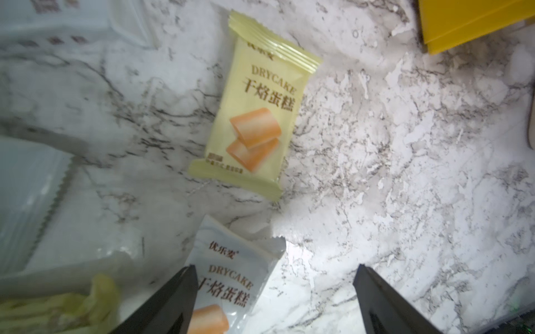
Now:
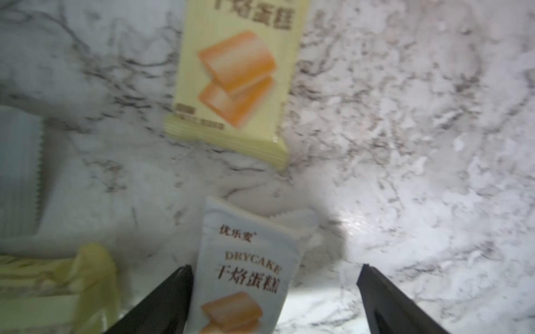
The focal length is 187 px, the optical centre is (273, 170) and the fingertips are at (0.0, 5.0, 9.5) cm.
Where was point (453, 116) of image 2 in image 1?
[377, 167]
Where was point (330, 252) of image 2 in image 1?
[304, 264]
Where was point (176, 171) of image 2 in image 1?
[188, 203]
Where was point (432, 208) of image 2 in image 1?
[367, 227]
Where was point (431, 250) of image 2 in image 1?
[367, 256]
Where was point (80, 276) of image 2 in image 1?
[98, 306]
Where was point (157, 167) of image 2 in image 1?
[172, 199]
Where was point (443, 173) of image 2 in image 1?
[373, 203]
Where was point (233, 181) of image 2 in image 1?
[236, 211]
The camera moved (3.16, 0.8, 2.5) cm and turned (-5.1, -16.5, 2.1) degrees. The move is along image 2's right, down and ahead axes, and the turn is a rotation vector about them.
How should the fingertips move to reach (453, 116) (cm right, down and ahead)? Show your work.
In image 1: (377, 167)
Lens distortion: small, but non-square pixels can throw off triangulation
Depth by eye ≈ 9.9 cm
Right of the camera ≈ 9.5 cm
Down from the camera ≈ -2.7 cm
From the fingertips = (right, down, depth) - fingertips = (9.5, -2.7, 9.9) - (0.0, 5.0, 9.5) = (9.5, -7.7, 0.4) cm
If I closed now, would that point be between the fingertips? no
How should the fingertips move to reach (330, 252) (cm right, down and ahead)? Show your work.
In image 1: (304, 264)
Lens distortion: small
With the camera's turn undone = (304, 264) rotated by (5.1, 16.5, -2.1) degrees = (365, 250)
Parallax in x = 365 - 330 = 35 px
Pixels from centre = 365 - 273 = 92 px
Depth = (focal length × move right - pixels from centre × move ahead) / parallax = (187 × 3.16 - 92 × 2.5) / 35 = (590.92 - 230) / 35 = 360.92 / 35 = 10.3 cm
Right of the camera ≈ 3.1 cm
Down from the camera ≈ 4.2 cm
From the fingertips = (right, down, depth) - fingertips = (3.1, 4.2, 10.3) - (0.0, 5.0, 9.5) = (3.1, -0.8, 0.8) cm
If I closed now, would that point be between the fingertips? maybe
